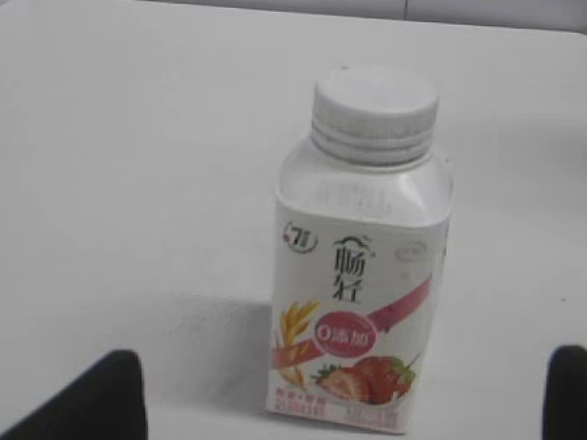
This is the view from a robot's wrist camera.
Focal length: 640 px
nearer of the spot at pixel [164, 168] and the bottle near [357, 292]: bottle near [357, 292]
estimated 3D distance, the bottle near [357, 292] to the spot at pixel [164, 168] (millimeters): 223
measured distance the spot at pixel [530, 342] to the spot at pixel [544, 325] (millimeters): 15
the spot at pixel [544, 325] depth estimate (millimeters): 293
